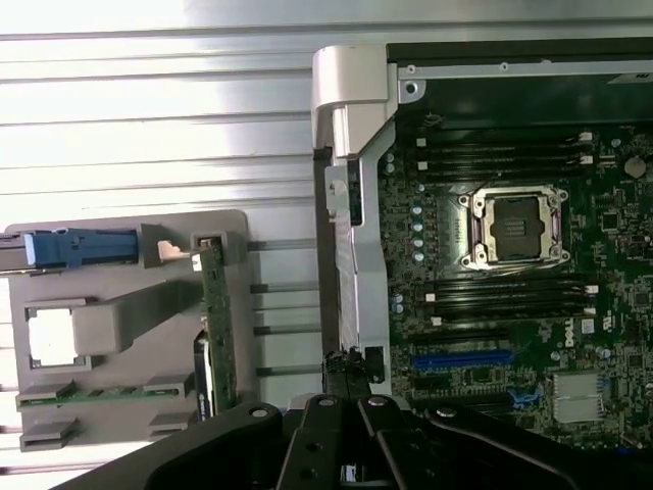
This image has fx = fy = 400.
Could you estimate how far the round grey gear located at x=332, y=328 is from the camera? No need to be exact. I can't tell, because I don't see any round grey gear.
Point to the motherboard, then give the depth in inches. x=509, y=307, 14 inches
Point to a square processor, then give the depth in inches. x=51, y=338, 14 inches
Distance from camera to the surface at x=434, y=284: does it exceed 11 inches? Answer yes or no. Yes.
